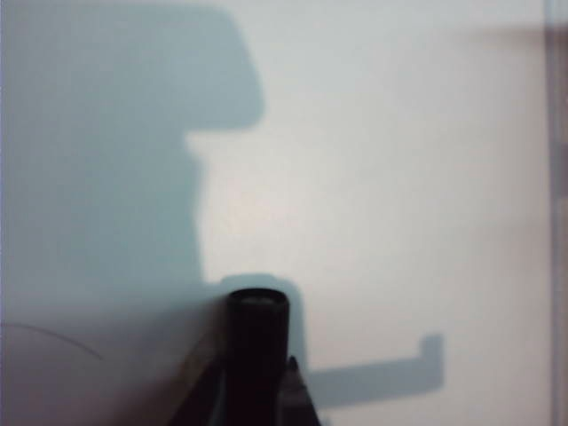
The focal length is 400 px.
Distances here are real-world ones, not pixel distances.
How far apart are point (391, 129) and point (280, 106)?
0.032 m

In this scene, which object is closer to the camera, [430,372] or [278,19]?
[278,19]

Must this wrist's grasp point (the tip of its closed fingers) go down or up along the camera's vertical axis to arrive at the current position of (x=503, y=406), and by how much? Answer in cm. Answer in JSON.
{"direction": "down", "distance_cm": 2.4}

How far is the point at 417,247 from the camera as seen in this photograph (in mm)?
116

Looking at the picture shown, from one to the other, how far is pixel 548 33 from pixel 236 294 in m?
0.116

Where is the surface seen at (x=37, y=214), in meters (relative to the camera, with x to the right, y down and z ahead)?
(-0.059, 0.000, 0.094)

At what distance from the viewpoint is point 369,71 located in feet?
0.352

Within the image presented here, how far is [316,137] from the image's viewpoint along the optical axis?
106 millimetres

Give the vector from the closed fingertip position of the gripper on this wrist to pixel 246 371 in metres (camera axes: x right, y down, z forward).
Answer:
(-0.001, -0.001, 0.000)

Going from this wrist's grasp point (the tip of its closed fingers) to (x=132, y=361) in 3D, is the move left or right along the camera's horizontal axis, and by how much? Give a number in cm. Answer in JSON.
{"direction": "left", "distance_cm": 3.1}

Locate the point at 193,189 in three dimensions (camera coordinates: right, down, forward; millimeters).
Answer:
(-24, -6, 101)

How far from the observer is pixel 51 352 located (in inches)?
3.88

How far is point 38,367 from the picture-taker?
0.098 metres

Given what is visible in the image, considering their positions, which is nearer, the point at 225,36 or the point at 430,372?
the point at 225,36

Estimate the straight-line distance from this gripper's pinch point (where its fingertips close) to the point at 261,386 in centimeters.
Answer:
0.4

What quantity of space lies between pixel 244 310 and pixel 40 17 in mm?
80

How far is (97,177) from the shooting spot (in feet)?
0.314

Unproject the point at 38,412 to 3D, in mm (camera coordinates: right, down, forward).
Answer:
(-63, 49, 100)

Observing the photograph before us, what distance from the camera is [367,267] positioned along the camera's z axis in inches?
4.48

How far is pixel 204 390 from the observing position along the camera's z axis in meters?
0.084

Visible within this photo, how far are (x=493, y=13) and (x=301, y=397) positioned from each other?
0.370ft

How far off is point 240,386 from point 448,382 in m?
0.068

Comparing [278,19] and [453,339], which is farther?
[453,339]

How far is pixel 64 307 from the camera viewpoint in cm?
9.8

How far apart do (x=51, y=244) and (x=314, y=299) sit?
67 millimetres
